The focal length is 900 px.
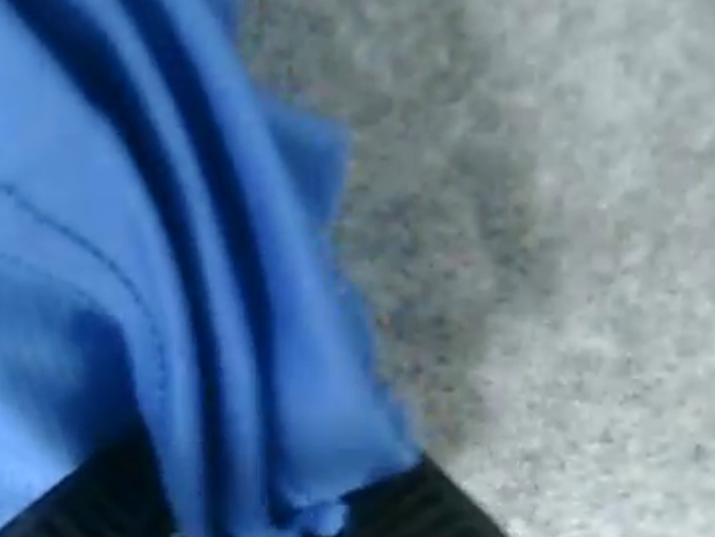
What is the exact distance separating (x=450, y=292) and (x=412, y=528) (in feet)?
0.10

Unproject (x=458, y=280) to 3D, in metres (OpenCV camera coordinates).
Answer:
(0.013, 0.002, 0.118)

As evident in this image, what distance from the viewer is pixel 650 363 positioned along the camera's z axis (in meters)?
0.13

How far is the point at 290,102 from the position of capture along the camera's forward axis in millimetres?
103

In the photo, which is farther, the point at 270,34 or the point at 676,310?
the point at 676,310

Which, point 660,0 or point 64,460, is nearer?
point 660,0

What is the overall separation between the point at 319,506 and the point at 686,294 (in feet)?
0.18

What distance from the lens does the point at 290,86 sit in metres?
0.10

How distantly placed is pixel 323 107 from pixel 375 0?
0.01 metres

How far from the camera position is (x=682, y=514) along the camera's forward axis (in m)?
0.14

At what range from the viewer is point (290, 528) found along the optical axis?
0.387 feet

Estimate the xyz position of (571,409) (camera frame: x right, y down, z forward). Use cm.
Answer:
(3.0, 2.0, 12.9)

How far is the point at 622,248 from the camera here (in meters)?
0.12

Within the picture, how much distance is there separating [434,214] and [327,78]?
22mm

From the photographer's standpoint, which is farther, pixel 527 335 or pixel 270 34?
pixel 527 335

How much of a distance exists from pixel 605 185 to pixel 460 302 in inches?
0.91

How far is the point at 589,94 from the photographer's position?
0.11 m

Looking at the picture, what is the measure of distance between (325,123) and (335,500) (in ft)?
0.15

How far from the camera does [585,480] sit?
136 millimetres

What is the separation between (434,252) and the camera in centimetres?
11.6

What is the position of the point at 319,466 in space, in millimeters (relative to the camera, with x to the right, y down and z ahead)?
(-5, 25, 114)
